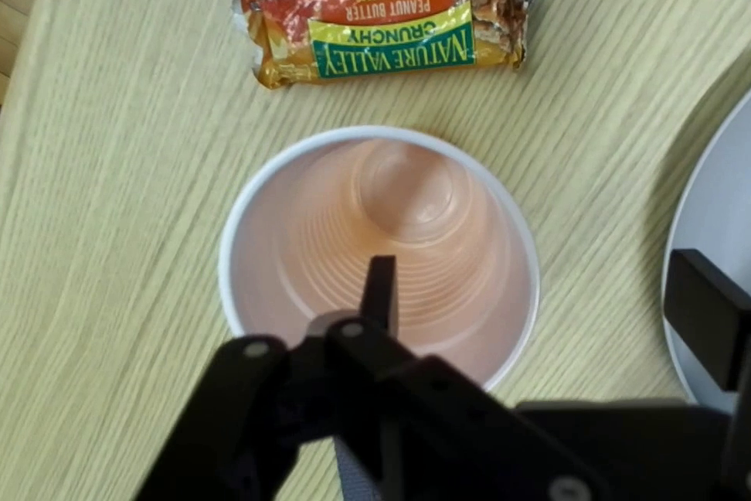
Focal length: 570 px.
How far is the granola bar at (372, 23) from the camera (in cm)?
24.1
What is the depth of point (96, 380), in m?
0.322
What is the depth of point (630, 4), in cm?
24.6
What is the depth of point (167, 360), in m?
0.315
